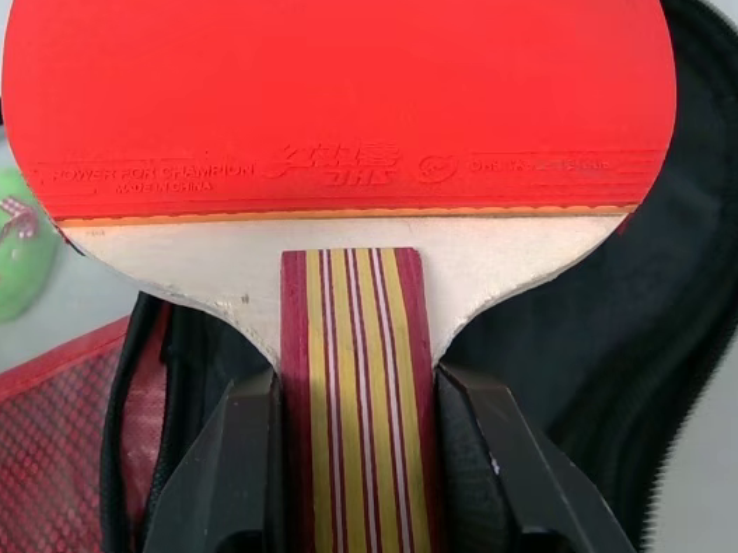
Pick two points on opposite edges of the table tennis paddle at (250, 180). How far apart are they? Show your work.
Physical size ~ 12.5 cm
Edge pixels: (27, 180), (653, 180)
Size in pixels = 653 - 27 = 626 px
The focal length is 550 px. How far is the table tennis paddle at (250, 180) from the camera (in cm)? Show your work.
Distance from the camera = focal length * physical size / size in pixels = 550 * 12.5 / 626 = 11.0 cm
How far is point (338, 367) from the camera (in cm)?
8.4
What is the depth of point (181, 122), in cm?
11.1
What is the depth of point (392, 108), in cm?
11.0
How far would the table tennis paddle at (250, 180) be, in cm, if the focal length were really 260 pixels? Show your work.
Distance from the camera = focal length * physical size / size in pixels = 260 * 12.5 / 626 = 5.2 cm
